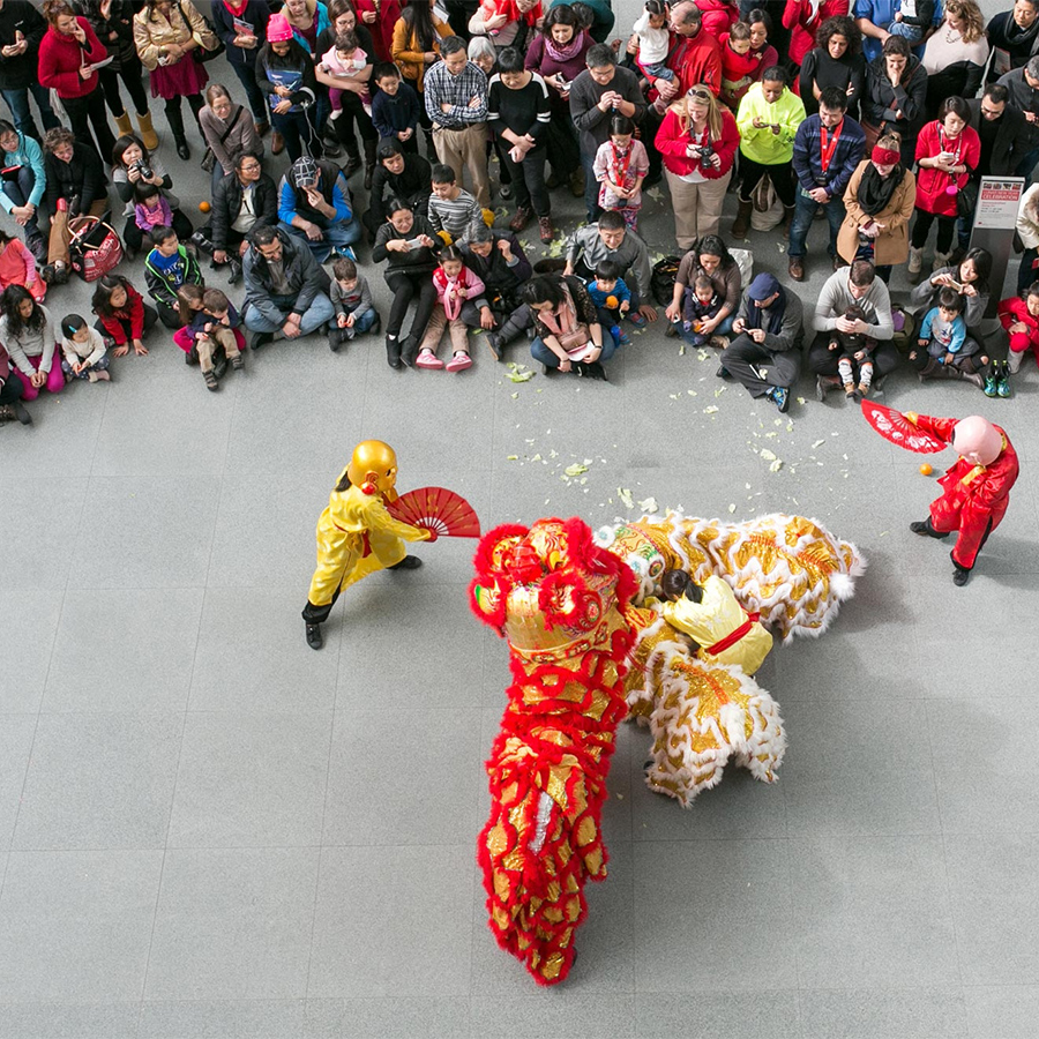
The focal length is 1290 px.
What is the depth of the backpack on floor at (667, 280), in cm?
798.0
